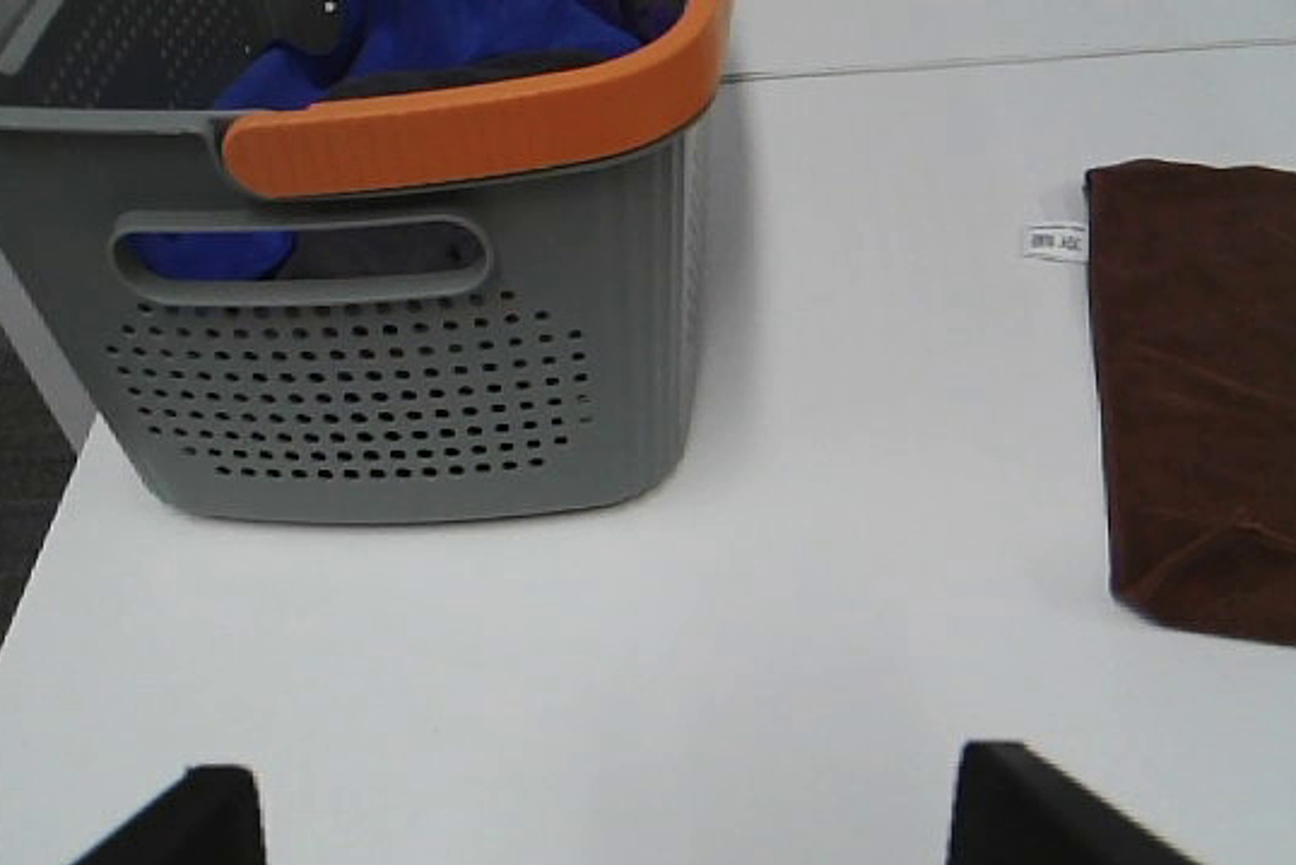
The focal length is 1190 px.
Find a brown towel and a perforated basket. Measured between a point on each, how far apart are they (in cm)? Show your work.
Brown towel: pixel (1229, 278), depth ≈ 54.7 cm
Perforated basket: pixel (516, 379), depth ≈ 41.7 cm
Gap in the image plane ≈ 32.2 cm
Depth gap = 54.7 − 41.7 = 13.0 cm
Distance = √(gap in the image plane² + depth gap²) = √(32.2² + 13.0²) = 34.7 cm
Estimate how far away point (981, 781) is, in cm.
11.1
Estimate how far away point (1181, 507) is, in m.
0.457
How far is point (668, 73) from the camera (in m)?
0.337
